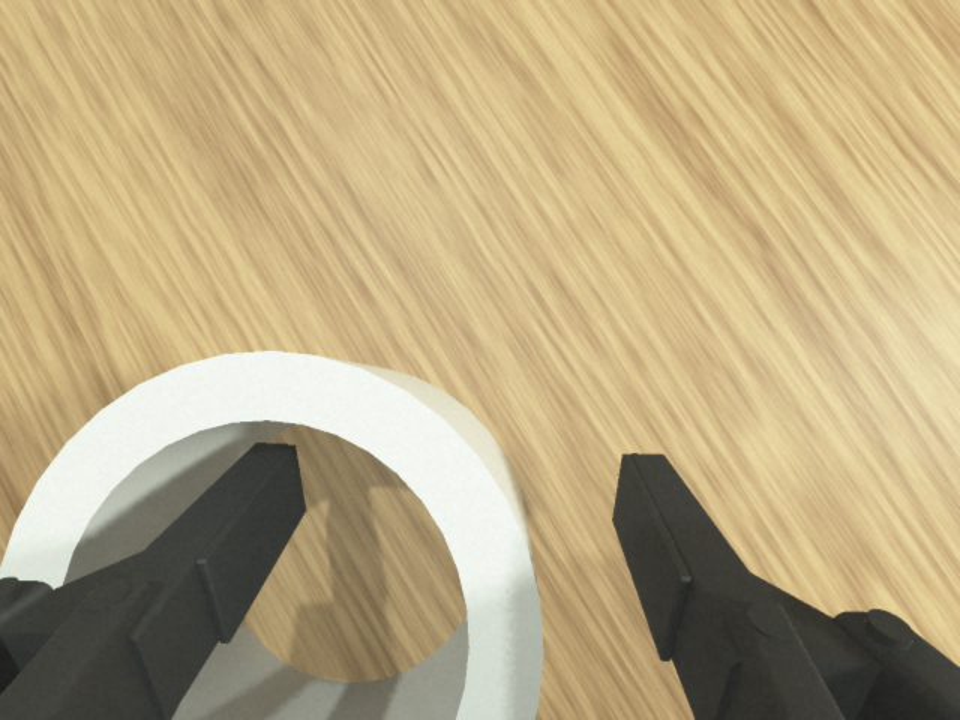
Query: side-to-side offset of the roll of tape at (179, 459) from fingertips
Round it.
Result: Left by 0.06 m.
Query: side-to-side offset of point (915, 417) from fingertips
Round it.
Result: Right by 0.12 m.
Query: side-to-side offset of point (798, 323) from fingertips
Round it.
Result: Right by 0.09 m.
